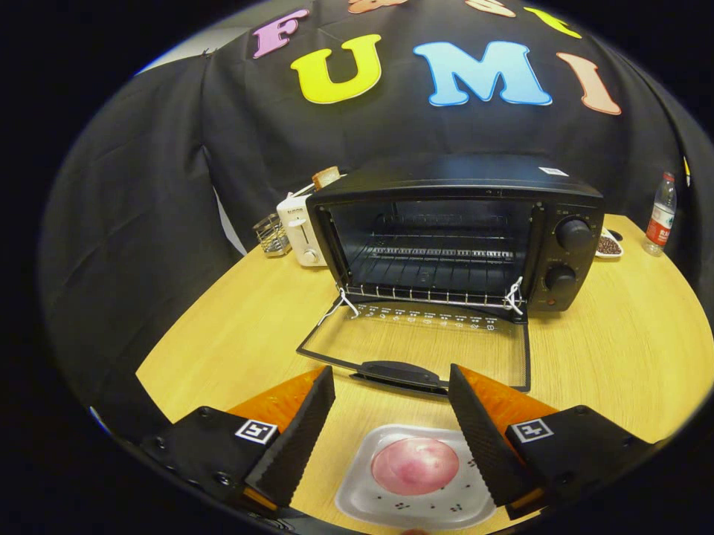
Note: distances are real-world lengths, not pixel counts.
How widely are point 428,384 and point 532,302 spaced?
172 mm

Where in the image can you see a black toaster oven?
(457, 230)

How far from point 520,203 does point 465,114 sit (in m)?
0.466

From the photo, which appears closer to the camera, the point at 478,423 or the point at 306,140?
the point at 478,423

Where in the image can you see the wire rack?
(434,271)

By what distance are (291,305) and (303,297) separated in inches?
0.98

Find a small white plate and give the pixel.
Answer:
[367, 505]

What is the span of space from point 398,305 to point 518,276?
0.540 feet

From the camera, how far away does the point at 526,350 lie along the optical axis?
0.176 meters

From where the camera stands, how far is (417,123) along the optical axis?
20.69 inches

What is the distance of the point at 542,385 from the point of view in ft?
0.518

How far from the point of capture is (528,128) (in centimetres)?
40.0

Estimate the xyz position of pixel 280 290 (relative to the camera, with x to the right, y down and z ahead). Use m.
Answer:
(-0.143, 0.047, 0.427)

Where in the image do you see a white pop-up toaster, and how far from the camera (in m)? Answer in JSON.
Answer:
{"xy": [300, 230], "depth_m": 0.421}

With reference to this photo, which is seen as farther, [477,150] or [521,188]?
[477,150]

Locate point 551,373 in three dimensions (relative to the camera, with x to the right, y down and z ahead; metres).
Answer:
(0.198, 0.131, 0.163)

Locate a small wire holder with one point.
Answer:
[272,235]

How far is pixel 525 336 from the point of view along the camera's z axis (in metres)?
0.192

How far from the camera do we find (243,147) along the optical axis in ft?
2.422

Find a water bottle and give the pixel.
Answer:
(660, 215)

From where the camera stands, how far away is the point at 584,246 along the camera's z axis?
14.9 centimetres

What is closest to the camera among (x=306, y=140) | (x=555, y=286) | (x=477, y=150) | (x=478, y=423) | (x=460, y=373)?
(x=478, y=423)

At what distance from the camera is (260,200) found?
879 millimetres
